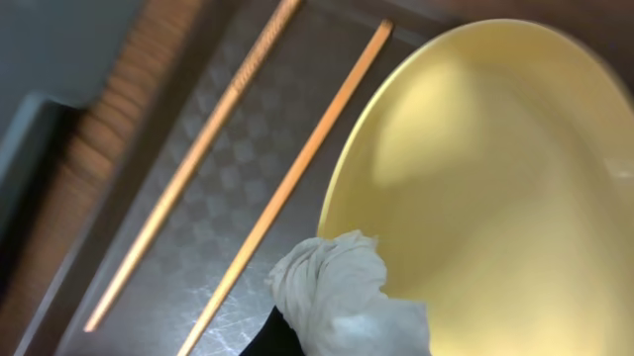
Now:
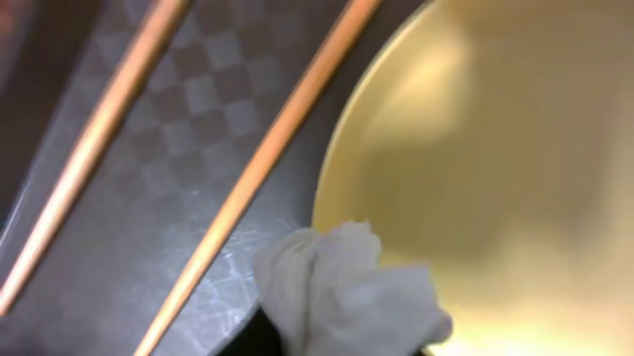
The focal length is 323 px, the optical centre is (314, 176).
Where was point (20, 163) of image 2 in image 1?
[112, 223]
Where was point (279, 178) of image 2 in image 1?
[281, 229]
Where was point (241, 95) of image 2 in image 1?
[256, 178]
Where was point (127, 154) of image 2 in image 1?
[183, 216]
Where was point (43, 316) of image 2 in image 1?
[118, 330]
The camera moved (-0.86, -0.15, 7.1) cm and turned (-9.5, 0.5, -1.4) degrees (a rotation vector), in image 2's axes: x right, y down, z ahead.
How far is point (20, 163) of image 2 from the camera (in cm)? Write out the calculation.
Match in image 1: (112, 223)
Lens distortion: small
Corrected for the turn = (112, 223) rotated by (9.5, -0.5, 1.4) degrees = (109, 164)
Disparity in x = 109 - 20 = 89 px
Pixels from centre = 109 - 314 = -205 px
Depth = (focal length × move right - pixels from centre × move ahead) / disparity = (323 × (-0.86) - (-205) × 7.1) / 89 = (-277.78 - (-1455.5)) / 89 = 1177.72 / 89 = 13.2 cm
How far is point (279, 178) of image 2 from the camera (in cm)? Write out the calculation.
Match in image 1: (281, 229)
Lens distortion: small
Corrected for the turn = (281, 229) rotated by (9.5, -0.5, 1.4) degrees = (278, 174)
Disparity in y = 174 - 178 = -4 px, too small to triangulate
Estimated depth ≈ 12.0 cm
